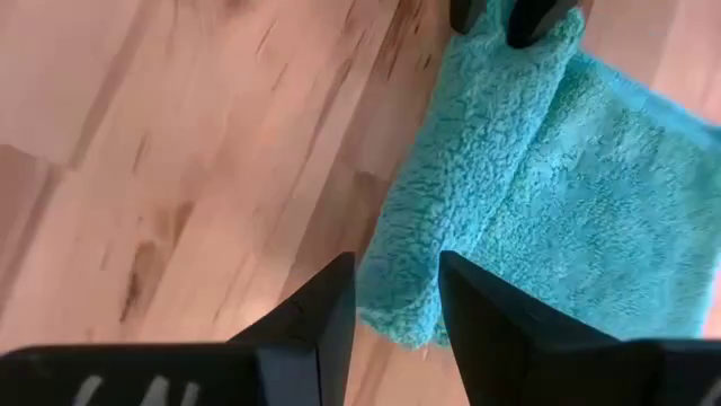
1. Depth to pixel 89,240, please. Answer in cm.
13.7 cm
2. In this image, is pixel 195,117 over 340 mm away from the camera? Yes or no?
no
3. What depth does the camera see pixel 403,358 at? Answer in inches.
6.0 in
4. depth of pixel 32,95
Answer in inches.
5.4 in
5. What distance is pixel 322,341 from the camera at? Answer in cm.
6.0 cm
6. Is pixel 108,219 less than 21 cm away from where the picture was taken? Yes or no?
yes
